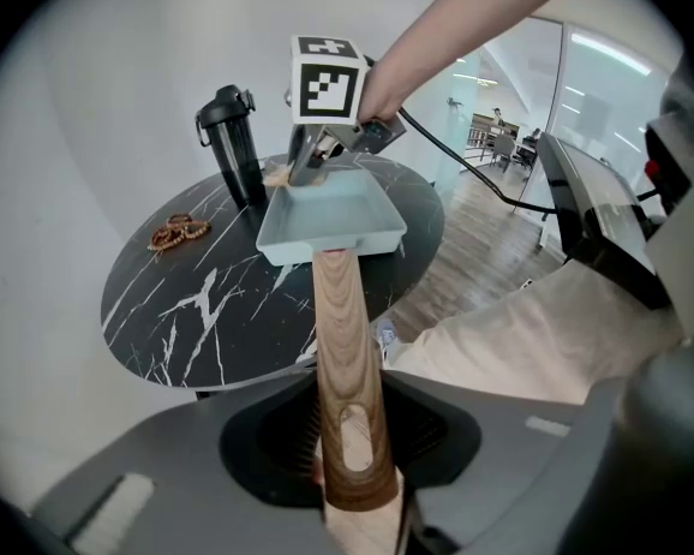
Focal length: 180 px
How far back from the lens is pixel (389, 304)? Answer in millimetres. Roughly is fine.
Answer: 169 mm
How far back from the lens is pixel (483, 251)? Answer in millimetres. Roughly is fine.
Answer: 1254 mm
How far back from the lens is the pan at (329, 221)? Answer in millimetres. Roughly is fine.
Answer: 262 mm
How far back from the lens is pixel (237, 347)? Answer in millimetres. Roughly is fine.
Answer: 144 mm
